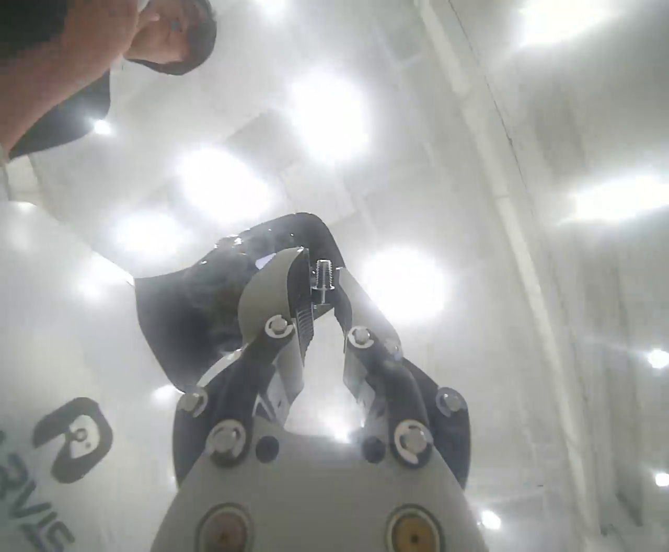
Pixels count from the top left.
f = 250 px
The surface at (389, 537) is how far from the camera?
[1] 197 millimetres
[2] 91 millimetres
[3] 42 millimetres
[3]
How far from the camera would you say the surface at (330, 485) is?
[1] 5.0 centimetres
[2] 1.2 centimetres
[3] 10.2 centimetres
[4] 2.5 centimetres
[1]
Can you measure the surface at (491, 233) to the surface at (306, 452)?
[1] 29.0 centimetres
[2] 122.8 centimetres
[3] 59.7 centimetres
[2]
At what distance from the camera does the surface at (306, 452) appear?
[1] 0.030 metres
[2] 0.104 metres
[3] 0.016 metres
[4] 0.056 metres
[4]
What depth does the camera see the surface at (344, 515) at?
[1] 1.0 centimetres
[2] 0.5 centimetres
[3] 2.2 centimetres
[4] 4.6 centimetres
[4]
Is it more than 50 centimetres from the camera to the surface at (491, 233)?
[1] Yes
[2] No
[1]
